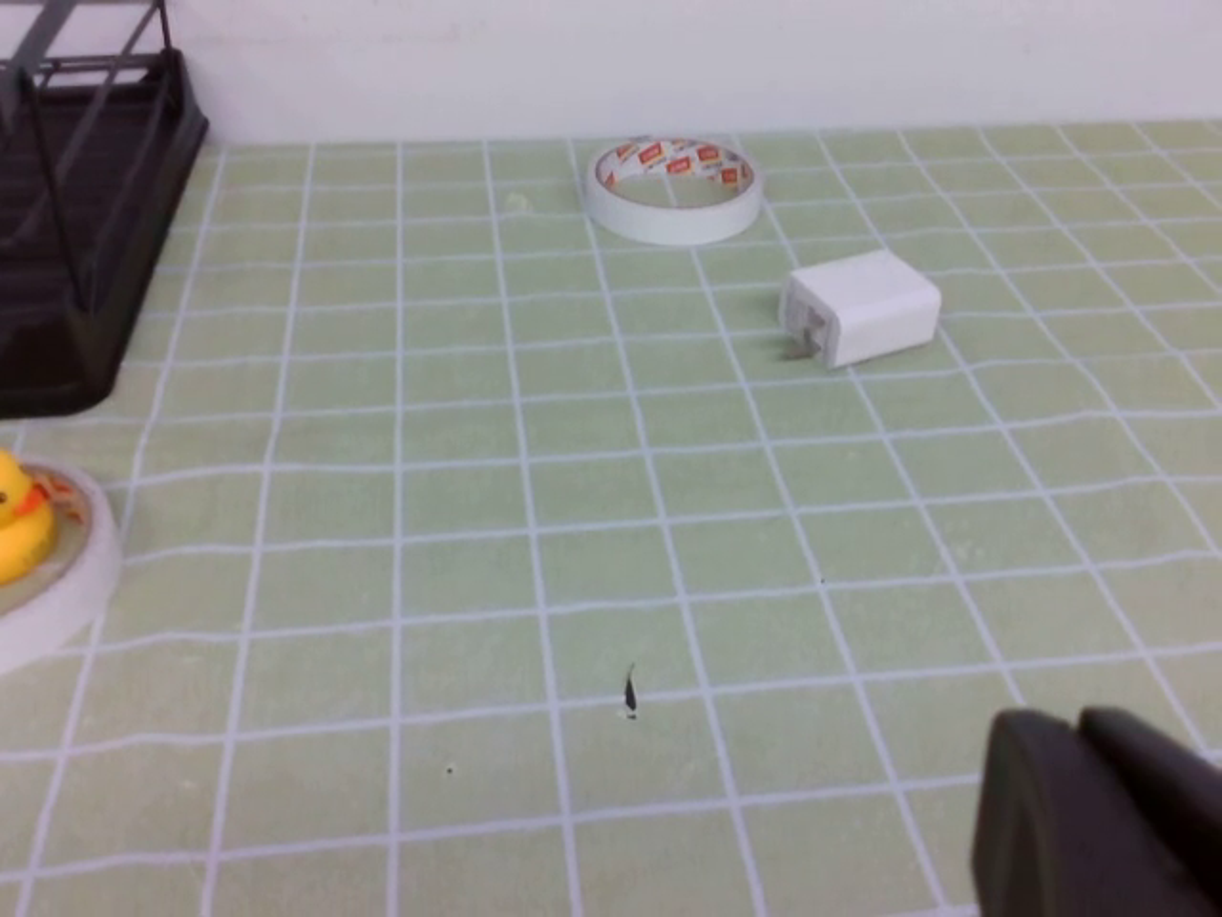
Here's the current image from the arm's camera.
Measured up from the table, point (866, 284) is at 1.1 inches.
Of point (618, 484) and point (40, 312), point (40, 312) is higher.
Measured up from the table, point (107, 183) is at 0.9 inches.
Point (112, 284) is 0.9 inches above the table.
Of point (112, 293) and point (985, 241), point (985, 241) is lower.
